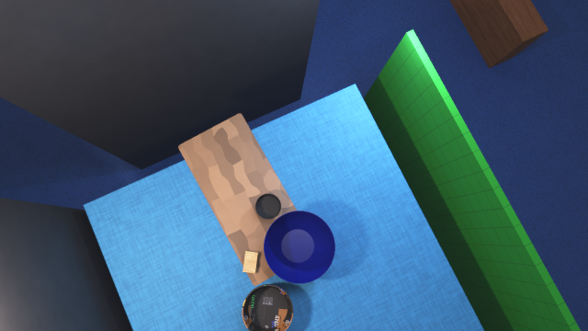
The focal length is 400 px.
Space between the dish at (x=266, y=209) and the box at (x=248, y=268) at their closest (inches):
3.8
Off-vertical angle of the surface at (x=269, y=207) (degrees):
90
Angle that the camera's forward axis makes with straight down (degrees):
10
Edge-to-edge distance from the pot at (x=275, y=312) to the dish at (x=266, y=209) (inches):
6.8
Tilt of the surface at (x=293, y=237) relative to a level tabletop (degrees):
0
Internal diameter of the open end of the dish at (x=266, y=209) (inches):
2.8
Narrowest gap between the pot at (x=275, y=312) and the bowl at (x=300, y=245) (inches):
1.1
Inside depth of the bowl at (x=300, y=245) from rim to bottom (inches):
3.2
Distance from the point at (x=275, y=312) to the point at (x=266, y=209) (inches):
11.2
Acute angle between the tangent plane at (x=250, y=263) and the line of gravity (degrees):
90
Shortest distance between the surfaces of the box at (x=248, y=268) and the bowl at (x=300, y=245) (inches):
1.7
